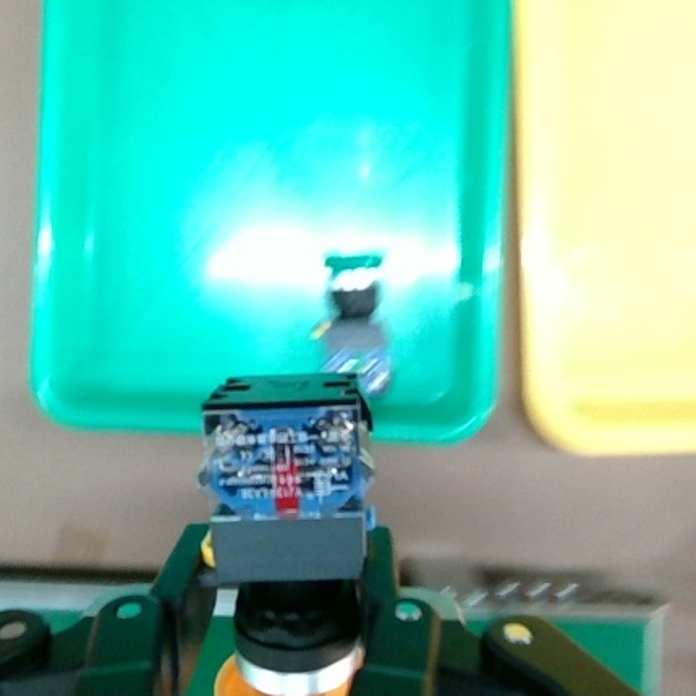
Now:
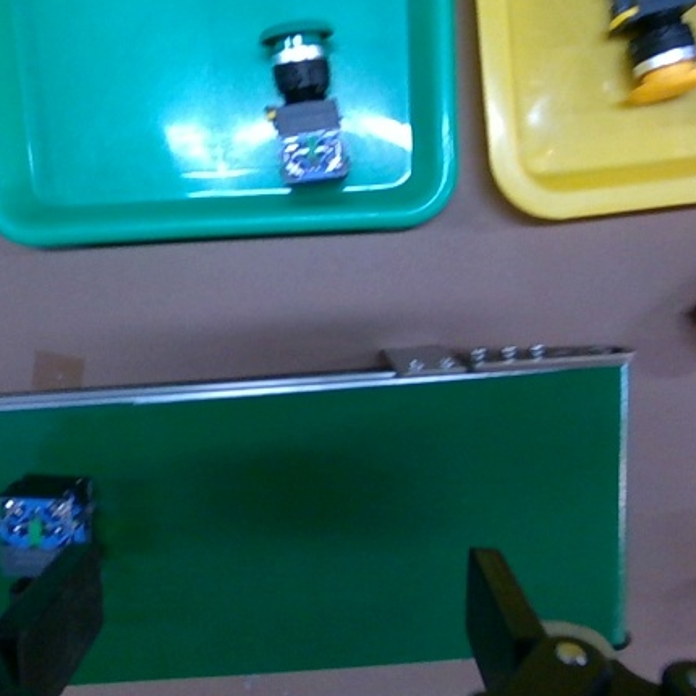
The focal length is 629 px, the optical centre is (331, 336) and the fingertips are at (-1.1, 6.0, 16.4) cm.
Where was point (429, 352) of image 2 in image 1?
[457, 568]
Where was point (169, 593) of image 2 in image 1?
out of view
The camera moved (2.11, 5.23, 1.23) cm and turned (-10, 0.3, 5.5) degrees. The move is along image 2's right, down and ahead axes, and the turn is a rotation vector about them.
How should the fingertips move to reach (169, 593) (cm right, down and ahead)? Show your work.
Match in image 1: out of view, so can't triangulate
Estimated depth ≈ 31.3 cm
Right of the camera = (x − centre x) × depth / focal length = (169 − 331) × 31.3 / 629 = -8.1 cm
Down from the camera = (y − centre y) × depth / focal length = (593 − 336) × 31.3 / 629 = 12.8 cm
Offset = (right, down, depth) − fingertips = (-8.1, 12.8, 31.3) − (-1.1, 6.0, 16.4) = (-7.0, 6.8, 14.9) cm
Would the fingertips close on that exact spot? no
